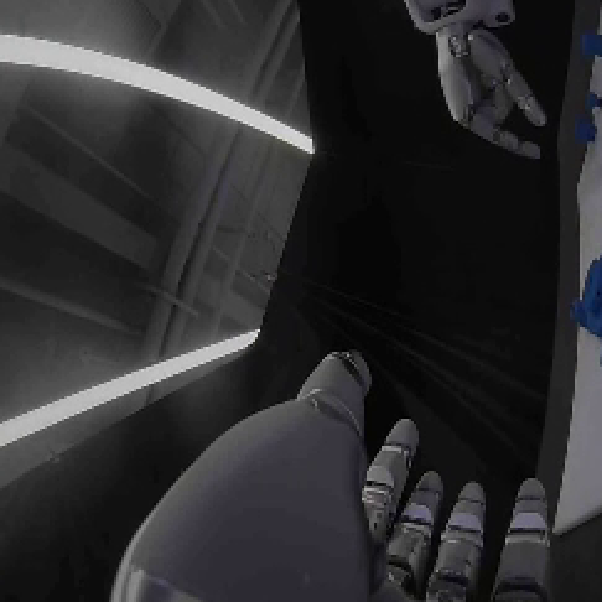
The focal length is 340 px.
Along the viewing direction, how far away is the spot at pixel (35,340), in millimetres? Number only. 1650
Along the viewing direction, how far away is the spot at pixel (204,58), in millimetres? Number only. 2267
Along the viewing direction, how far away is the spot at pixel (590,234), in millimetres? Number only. 225
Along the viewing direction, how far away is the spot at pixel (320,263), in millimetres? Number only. 1385
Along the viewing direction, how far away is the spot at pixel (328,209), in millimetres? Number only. 1440
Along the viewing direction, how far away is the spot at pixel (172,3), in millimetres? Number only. 1924
